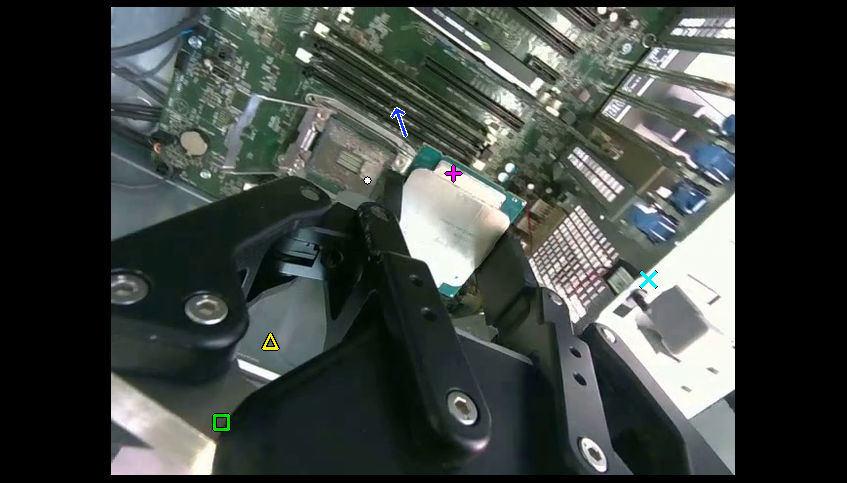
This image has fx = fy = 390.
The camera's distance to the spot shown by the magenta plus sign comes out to fourteen centimetres.
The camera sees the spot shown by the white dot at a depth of thirty-two centimetres.
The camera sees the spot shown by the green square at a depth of six centimetres.
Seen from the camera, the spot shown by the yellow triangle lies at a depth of twenty-six centimetres.
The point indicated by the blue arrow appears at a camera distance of thirty centimetres.
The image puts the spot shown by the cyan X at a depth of nineteen centimetres.
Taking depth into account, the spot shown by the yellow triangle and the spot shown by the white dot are fifteen centimetres apart.
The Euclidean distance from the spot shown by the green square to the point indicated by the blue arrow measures twenty-seven centimetres.
